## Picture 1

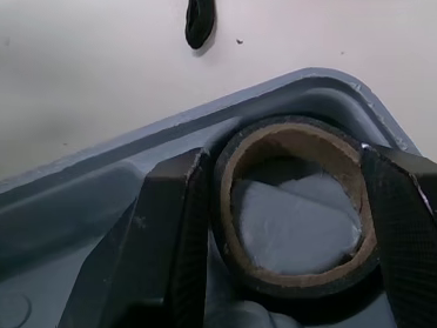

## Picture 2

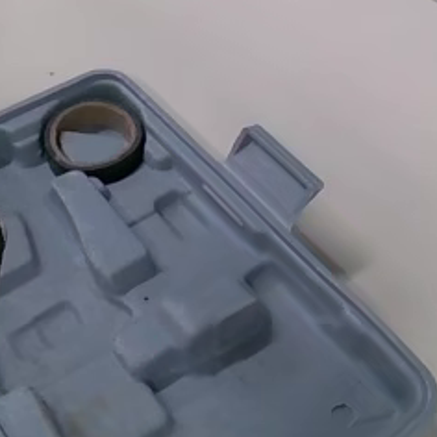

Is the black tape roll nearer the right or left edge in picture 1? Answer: right
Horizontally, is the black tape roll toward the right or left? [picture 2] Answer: left
